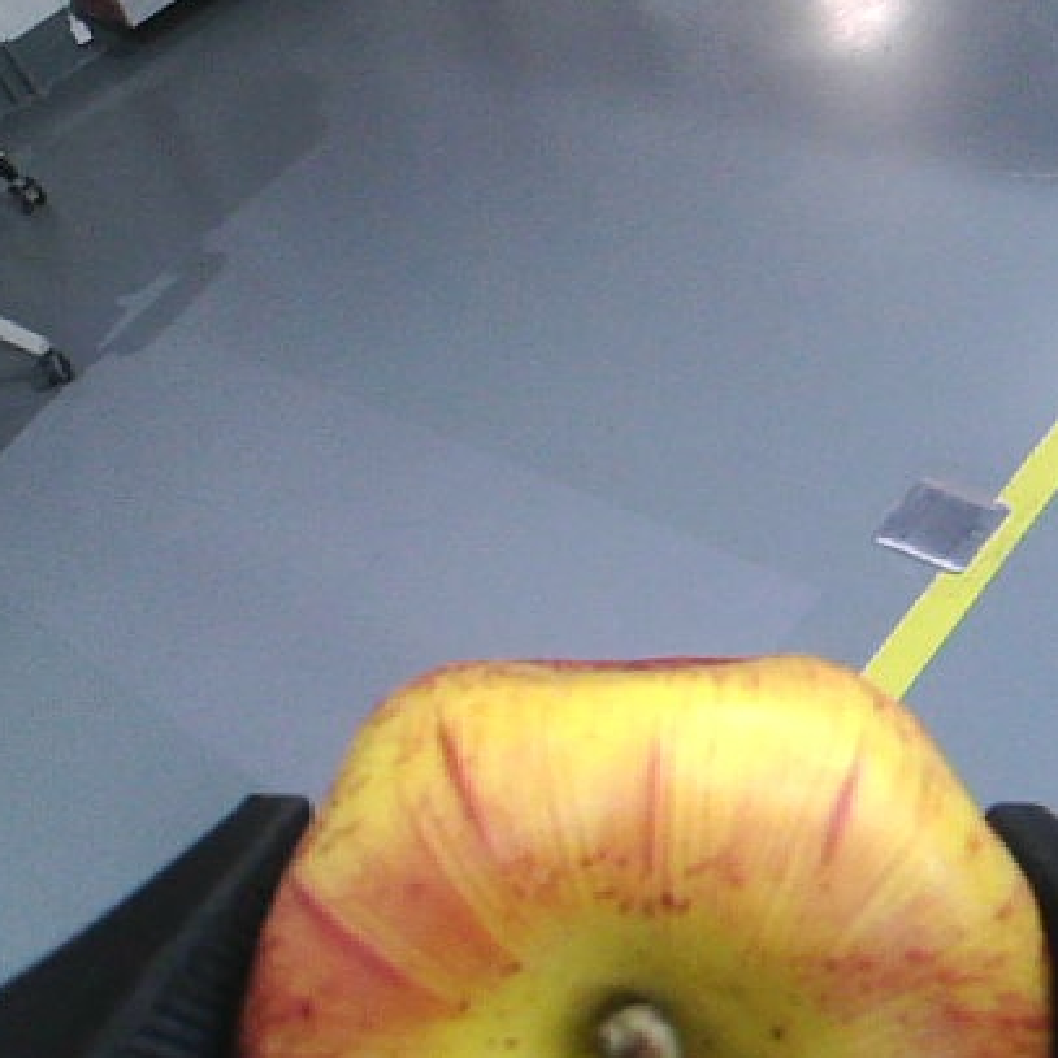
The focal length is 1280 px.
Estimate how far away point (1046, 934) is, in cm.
10.1
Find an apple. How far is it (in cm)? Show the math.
Pixel: (645, 950)
Opposite edges: (258, 947), (1043, 947)
Size in the image = 1043 - 258 = 785 px
Actual size ≈ 5.9 cm
Depth = focal length * actual size / size in the image = 1280 * 5.9 / 785 = 9.6 cm
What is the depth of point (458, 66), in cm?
271.9
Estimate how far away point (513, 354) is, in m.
1.978
